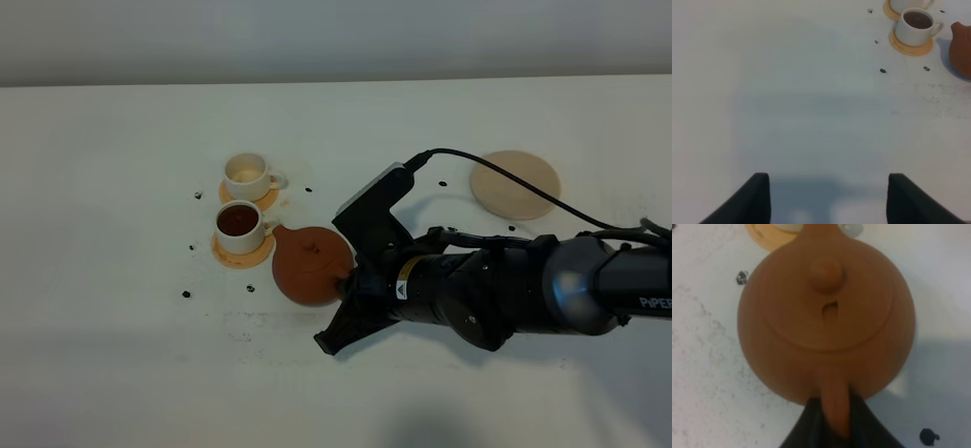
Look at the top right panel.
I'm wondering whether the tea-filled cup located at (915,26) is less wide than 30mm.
No.
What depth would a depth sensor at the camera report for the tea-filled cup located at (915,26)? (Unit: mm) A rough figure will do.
Roughly 369mm.
